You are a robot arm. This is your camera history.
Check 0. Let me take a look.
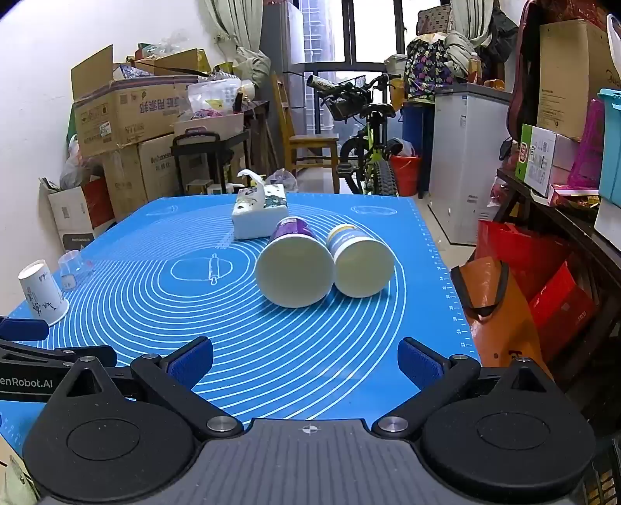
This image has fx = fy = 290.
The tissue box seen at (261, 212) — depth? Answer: about 0.431 metres
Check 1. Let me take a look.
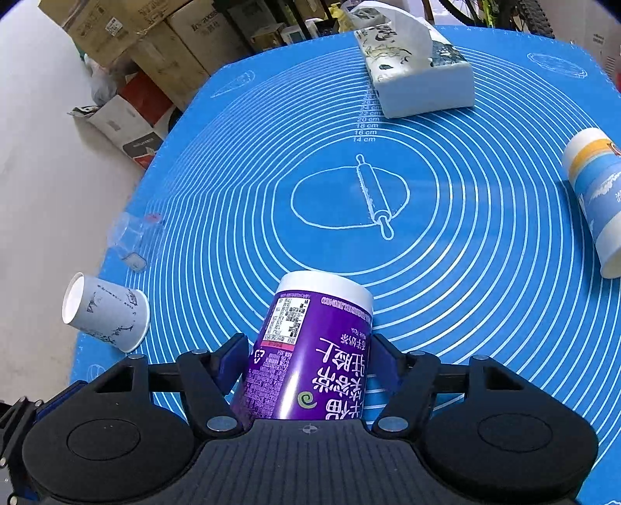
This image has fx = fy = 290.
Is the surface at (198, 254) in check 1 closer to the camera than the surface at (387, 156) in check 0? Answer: yep
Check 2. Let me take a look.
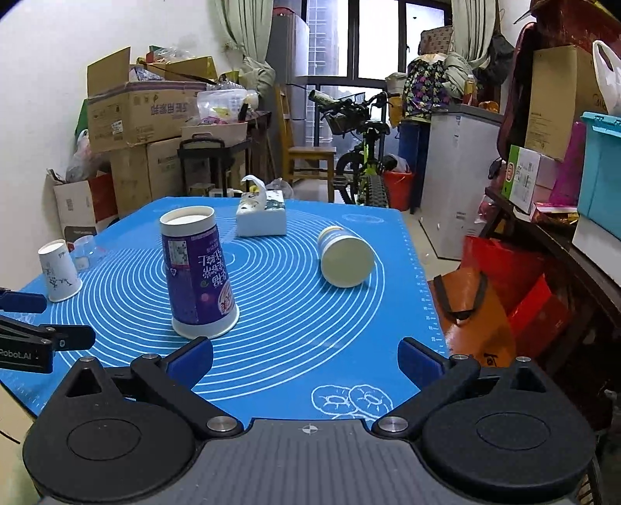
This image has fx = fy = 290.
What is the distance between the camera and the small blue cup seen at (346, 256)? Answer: about 0.356 metres
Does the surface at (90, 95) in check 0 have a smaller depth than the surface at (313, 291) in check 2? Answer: nope
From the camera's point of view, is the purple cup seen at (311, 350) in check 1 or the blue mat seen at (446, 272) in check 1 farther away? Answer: the blue mat
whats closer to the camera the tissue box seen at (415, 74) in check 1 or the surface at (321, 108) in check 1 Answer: the tissue box seen at (415, 74) in check 1
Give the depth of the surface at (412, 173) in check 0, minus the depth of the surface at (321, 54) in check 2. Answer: -0.565 metres
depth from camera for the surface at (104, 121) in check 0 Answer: about 0.640 metres
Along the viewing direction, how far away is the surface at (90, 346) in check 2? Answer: about 0.162 metres
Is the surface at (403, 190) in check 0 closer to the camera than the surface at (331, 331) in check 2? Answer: nope
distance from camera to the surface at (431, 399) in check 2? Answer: about 0.066 metres
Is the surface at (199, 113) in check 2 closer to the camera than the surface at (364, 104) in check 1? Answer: nope
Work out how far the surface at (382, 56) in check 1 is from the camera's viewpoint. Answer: about 0.194 metres
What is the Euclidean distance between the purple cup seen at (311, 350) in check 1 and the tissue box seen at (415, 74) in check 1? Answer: about 0.217 metres
